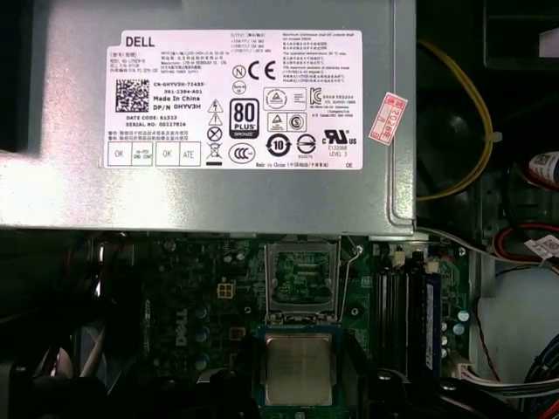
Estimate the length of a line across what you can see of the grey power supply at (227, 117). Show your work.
Actual size: about 11.7 cm
Opposite edges: (29, 116), (414, 118)
Size in pixels = sqrt((414 - 29)^2 + (118 - 116)^2) = 385 px
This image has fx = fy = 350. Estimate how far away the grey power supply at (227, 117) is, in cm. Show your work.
Depth = focal length * actual size / size in pixels = 350 * 11.7 / 385 = 10.6 cm
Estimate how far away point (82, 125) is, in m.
0.104
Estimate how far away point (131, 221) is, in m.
0.104
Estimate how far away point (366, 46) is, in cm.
10.4
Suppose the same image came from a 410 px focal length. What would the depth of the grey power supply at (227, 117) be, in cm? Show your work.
Depth = focal length * actual size / size in pixels = 410 * 11.7 / 385 = 12.5 cm
